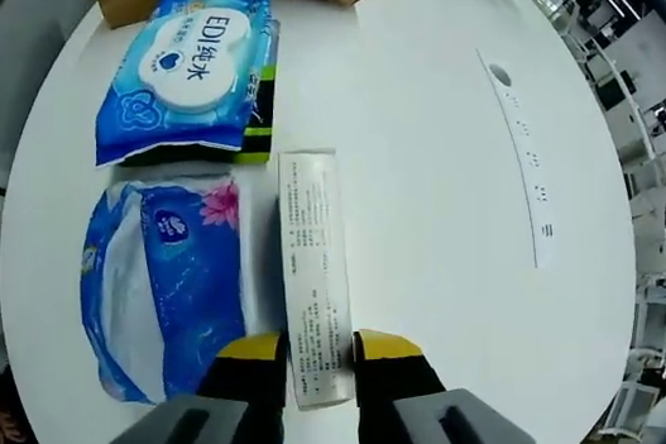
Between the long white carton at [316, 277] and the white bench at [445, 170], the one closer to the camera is the long white carton.
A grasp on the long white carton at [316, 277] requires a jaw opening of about 28 millimeters.
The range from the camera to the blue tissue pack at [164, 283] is 102 millimeters.
